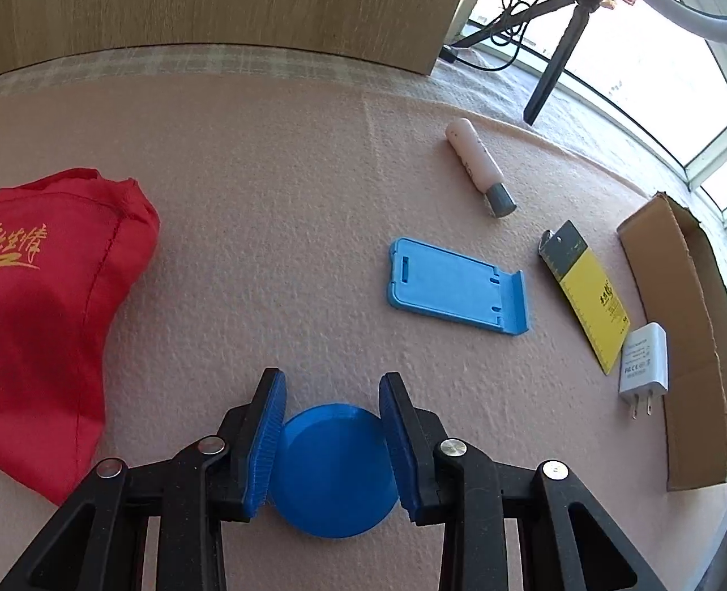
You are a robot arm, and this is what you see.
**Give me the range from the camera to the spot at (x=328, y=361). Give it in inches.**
5.4 in

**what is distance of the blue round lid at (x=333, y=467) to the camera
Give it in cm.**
10.6 cm

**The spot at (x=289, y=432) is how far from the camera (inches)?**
4.3 in

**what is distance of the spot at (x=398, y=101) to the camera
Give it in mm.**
224 mm

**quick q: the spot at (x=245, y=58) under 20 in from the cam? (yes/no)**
yes

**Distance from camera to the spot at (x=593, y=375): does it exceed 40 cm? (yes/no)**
no

